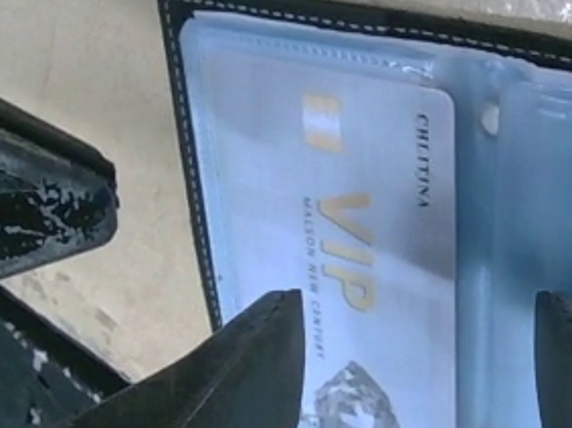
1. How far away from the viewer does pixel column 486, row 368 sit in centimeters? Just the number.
16
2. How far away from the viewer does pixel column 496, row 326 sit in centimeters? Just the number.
16
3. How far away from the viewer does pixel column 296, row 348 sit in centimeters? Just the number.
13
